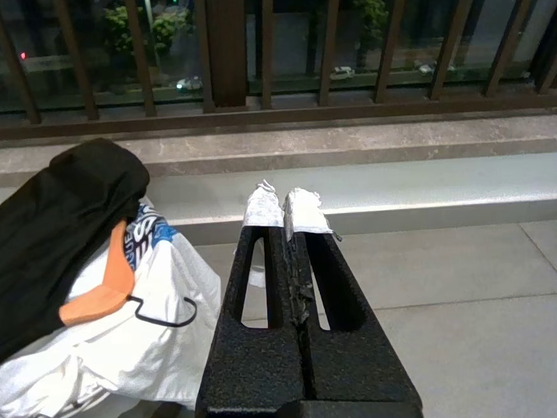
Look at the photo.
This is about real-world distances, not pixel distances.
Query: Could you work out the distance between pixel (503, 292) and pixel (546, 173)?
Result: approx 309 mm
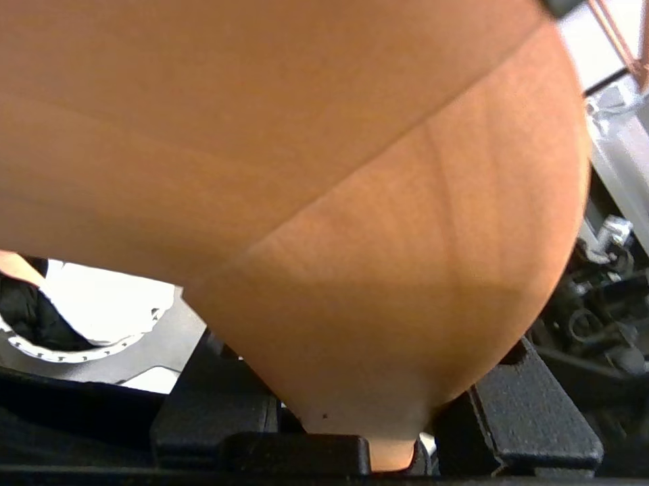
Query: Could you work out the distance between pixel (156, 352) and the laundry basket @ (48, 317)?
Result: approx 280 mm
